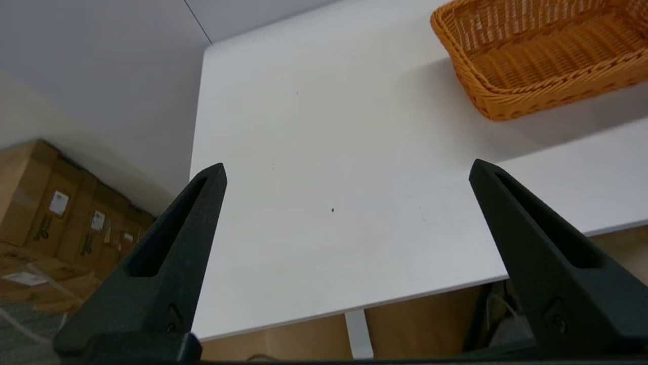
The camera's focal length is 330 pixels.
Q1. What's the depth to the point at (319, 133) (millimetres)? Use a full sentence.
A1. The range from the camera to the point at (319, 133) is 495 millimetres.

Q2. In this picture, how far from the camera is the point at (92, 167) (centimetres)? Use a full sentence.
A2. The point at (92, 167) is at a depth of 96.8 centimetres.

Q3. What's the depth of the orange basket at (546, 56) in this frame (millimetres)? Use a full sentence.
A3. The orange basket at (546, 56) appears at a camera distance of 454 millimetres.

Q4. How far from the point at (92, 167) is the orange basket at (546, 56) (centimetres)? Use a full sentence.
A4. From the orange basket at (546, 56) to the point at (92, 167) it is 114.2 centimetres.

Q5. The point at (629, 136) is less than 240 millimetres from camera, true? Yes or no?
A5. no

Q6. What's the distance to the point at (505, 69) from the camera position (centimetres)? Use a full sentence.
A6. The point at (505, 69) has a depth from the camera of 45.9 centimetres.

